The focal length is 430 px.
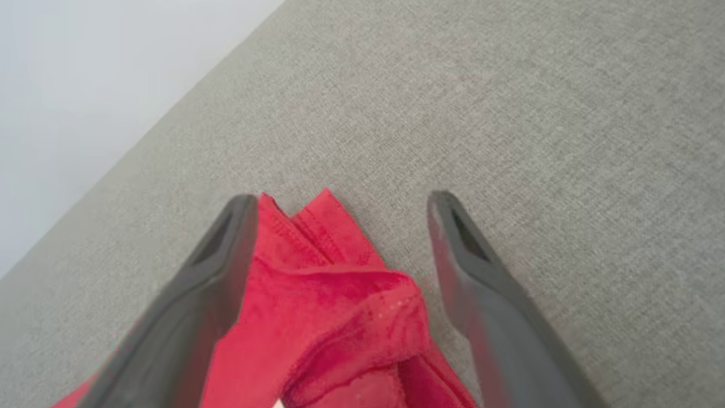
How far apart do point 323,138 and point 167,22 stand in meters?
0.375

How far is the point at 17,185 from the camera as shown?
1.734 ft

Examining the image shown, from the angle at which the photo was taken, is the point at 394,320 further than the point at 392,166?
No

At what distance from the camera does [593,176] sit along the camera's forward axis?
14.4cm

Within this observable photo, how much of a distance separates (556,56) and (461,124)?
46mm

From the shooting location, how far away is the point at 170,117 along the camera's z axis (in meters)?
0.372

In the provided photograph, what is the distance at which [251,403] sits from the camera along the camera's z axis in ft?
0.514

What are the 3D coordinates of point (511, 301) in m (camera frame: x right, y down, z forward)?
(0.026, 0.017, 0.076)

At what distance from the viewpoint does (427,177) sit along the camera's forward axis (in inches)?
6.93

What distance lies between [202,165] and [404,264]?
0.173 meters

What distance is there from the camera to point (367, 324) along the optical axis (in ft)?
0.476

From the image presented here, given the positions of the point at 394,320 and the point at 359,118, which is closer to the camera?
the point at 394,320

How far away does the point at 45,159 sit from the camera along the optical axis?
20.61 inches

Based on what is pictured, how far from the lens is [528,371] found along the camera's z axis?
65 mm

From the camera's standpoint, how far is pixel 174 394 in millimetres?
62

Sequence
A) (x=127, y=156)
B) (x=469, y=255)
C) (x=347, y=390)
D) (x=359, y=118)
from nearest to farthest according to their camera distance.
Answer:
(x=469, y=255) → (x=347, y=390) → (x=359, y=118) → (x=127, y=156)

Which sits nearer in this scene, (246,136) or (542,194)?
(542,194)

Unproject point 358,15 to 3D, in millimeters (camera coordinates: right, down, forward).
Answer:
(-3, -121, 271)

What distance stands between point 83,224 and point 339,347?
0.976 ft

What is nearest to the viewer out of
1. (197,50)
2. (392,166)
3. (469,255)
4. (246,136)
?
(469,255)

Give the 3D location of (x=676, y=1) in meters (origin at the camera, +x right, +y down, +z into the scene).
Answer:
(0.120, -0.077, 0.159)

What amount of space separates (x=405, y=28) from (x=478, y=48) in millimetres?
54

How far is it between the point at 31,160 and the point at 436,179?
0.561m
